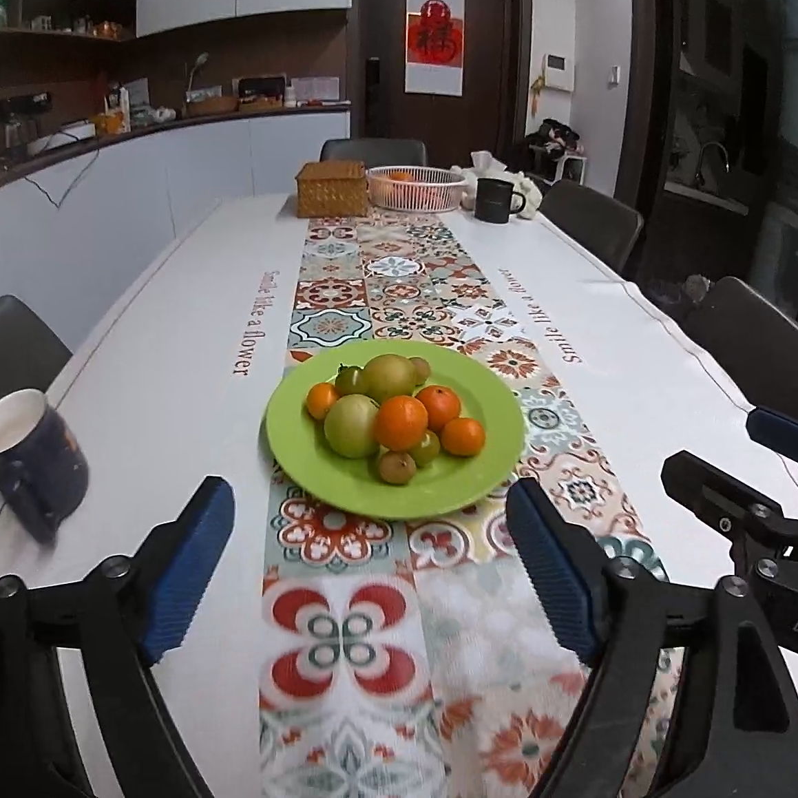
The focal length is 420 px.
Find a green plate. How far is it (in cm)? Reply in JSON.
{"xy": [452, 482], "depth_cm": 30.3}
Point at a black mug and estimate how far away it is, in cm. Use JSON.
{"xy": [36, 460], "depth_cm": 23.4}
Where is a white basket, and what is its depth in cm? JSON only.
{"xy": [429, 187], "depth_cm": 89.4}
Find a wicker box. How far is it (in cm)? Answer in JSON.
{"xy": [330, 187], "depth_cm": 86.0}
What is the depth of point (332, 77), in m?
1.74
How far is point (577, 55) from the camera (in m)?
1.65
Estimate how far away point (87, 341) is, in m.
0.48
